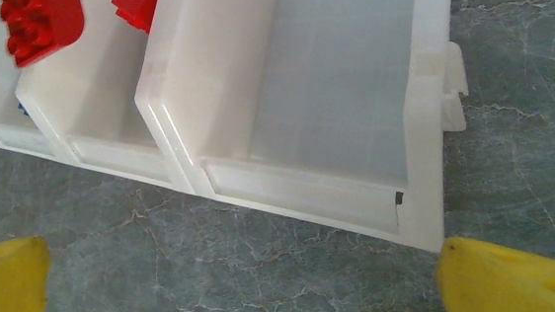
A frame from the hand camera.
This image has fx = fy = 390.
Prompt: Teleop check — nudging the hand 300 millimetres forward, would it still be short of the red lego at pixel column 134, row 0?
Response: no

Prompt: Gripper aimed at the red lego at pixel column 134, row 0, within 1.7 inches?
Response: no

